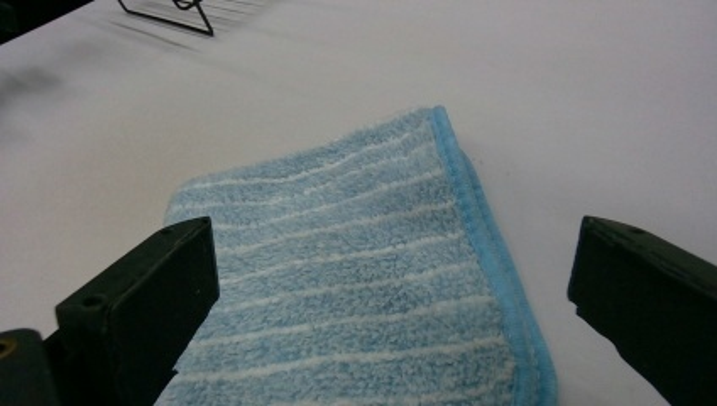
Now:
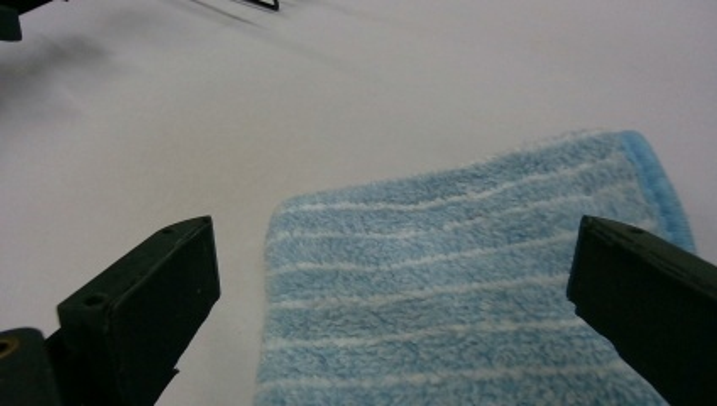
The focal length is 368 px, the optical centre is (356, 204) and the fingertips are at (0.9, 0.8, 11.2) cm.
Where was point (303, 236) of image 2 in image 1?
[193, 208]
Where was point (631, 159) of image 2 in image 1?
[433, 126]
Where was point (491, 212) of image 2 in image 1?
[336, 176]
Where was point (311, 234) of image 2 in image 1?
[200, 205]
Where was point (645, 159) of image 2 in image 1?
[441, 125]
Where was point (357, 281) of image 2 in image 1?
[230, 237]
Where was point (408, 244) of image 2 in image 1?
[275, 207]
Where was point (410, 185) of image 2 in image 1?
[281, 163]
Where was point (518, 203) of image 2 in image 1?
[355, 168]
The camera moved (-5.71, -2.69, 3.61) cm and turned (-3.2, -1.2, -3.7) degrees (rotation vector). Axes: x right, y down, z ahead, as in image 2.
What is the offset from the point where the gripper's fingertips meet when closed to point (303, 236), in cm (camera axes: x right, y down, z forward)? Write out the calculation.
Match in image 1: (193, 208)
Lens distortion: small
Without the rotation = (193, 208) rotated by (3.2, 1.2, 3.7) degrees = (203, 177)
Parallax in x = 203 - 303 = -100 px
Pixels from centre = 203 - 356 = -153 px
Depth = (focal length · move right - pixels from centre · move ahead) / parallax = (368 · (-5.71) - (-153) · 3.61) / (-100) = (-2101.28 - (-552.33)) / (-100) = -1548.95 / (-100) = 15.5 cm
Right of the camera = (x - centre x) · depth / focal length = (303 - 356) · 15.5 / 368 = -2.2 cm
Down from the camera = (y - centre y) · depth / focal length = (236 - 204) · 15.5 / 368 = 1.3 cm
From the fingertips = (right, down, depth) - fingertips = (-2.2, 1.3, 15.5) - (0.9, 0.8, 11.2) = (-3.1, 0.5, 4.3) cm
Between the fingers? no
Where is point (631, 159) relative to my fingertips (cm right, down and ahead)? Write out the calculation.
Match in image 1: (433, 126)
Lens distortion: small
Without the rotation = (433, 126) rotated by (3.2, 1.2, 3.7) degrees = (448, 109)
Parallax in x = 448 - 631 = -183 px
Pixels from centre = 448 - 356 = 92 px
Depth = (focal length · move right - pixels from centre · move ahead) / parallax = (368 · (-5.71) - 92 · 3.61) / (-183) = (-2101.28 - 332.12) / (-183) = -2433.4 / (-183) = 13.3 cm
Right of the camera = (x - centre x) · depth / focal length = (631 - 356) · 13.3 / 368 = 9.9 cm
Down from the camera = (y - centre y) · depth / focal length = (159 - 204) · 13.3 / 368 = -1.6 cm
From the fingertips = (right, down, depth) - fingertips = (9.9, -1.6, 13.3) - (0.9, 0.8, 11.2) = (9.0, -2.4, 2.1) cm
Between the fingers? no
